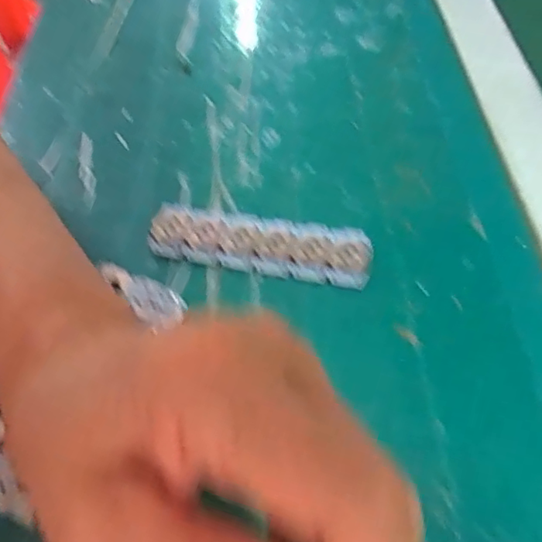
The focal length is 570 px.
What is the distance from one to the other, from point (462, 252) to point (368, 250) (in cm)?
4.6

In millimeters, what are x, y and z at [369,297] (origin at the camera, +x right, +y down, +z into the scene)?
(46, 12, 265)

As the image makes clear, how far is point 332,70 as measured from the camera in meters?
0.363

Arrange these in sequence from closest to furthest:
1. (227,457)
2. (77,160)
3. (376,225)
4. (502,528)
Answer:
(227,457) → (502,528) → (376,225) → (77,160)

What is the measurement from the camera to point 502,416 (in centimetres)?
22.9

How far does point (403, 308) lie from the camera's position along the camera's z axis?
10.21 inches

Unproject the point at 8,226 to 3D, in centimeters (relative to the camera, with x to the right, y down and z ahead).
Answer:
(-10.3, -1.8, 22.2)

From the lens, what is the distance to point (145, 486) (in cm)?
13.3

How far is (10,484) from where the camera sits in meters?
0.222

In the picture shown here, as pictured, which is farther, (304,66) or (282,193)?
(304,66)

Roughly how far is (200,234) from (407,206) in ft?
0.358

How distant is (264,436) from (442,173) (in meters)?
0.226

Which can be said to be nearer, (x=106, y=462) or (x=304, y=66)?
(x=106, y=462)

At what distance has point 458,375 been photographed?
0.792ft

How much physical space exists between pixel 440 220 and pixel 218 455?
0.205m

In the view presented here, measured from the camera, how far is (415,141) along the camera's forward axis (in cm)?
32.7

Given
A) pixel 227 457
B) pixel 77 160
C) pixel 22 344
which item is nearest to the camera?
pixel 227 457

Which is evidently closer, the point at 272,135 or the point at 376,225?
the point at 376,225

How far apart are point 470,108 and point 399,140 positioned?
0.173ft

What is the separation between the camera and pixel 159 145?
33.2 centimetres

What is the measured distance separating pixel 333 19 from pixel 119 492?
1.206 feet

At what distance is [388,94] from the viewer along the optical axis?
35.5 centimetres

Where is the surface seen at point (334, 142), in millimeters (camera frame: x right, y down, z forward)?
(36, -74, 326)
